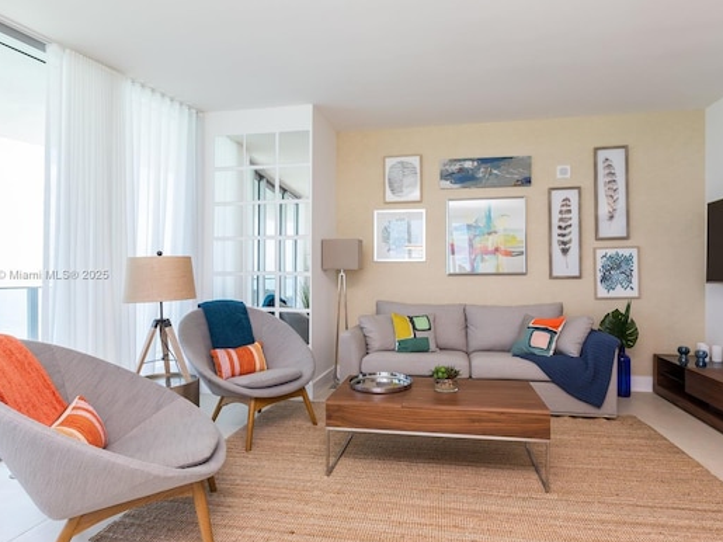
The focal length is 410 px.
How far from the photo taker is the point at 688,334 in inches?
157

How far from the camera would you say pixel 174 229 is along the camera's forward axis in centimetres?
395

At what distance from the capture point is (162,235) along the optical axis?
377cm

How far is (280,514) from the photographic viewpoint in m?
1.99

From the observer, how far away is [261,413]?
11.3 feet

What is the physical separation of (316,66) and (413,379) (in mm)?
2478

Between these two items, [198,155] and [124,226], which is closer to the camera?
[124,226]

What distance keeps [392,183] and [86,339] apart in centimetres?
316

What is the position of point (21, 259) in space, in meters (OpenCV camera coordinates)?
(-2.32, -0.08, 2.94)

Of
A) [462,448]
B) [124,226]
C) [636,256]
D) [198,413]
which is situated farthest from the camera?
[636,256]

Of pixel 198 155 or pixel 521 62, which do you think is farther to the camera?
pixel 198 155

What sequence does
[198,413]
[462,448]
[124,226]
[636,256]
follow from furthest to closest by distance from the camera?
[636,256], [124,226], [462,448], [198,413]

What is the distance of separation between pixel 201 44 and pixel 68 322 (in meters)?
2.16

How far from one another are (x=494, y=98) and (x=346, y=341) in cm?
259

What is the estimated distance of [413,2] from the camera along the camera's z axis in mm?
2412

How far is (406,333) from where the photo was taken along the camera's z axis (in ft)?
12.4

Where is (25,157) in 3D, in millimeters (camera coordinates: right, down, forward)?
(-2381, -803, 3058)

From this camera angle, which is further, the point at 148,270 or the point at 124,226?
the point at 124,226

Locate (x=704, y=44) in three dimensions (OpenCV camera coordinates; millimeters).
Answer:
(2382, -1575, 2804)

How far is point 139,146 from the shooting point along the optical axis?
360cm

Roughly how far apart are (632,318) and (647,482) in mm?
2286

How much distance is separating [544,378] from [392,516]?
6.40 ft

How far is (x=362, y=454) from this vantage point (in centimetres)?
264
